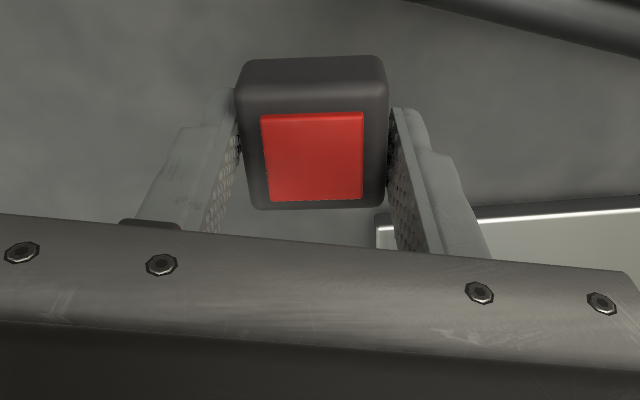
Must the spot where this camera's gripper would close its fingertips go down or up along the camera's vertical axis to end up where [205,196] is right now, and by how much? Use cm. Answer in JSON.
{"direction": "down", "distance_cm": 2.6}

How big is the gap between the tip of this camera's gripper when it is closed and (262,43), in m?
0.078

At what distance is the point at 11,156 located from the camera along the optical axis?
0.257 metres

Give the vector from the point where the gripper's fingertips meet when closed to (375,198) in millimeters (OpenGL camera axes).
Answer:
(19, -26, 13)

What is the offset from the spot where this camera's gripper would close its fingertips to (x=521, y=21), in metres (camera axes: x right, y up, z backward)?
(0.085, 0.047, -0.029)

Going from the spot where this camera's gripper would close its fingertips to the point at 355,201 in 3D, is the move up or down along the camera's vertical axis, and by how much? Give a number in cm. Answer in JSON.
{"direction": "down", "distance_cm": 2.7}

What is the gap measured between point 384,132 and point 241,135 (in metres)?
0.042

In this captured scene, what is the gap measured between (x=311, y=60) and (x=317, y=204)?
0.045 metres

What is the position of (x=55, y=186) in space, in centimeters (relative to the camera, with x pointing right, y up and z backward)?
(-15.5, 0.8, -27.0)

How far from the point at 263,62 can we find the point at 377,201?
0.186ft

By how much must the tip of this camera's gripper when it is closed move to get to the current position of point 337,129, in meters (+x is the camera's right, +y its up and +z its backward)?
(0.006, -0.007, 0.031)

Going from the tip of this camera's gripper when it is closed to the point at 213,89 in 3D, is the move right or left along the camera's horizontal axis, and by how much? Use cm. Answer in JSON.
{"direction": "left", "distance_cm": 5.2}

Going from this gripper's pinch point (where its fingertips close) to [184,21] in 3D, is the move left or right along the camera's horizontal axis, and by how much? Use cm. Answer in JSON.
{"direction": "left", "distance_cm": 6.1}

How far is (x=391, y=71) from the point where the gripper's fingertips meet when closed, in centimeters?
8.3

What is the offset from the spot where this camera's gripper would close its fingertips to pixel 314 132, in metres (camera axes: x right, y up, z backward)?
(0.000, -0.008, 0.031)

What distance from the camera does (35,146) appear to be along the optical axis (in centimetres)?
25.3

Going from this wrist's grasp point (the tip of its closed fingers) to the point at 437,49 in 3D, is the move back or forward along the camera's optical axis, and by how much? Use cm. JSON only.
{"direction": "forward", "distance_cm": 5.8}

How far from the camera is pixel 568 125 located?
0.244 meters

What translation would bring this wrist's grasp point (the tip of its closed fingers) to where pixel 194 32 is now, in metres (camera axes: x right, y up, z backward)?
(-0.057, 0.051, -0.054)

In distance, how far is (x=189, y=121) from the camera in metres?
0.244
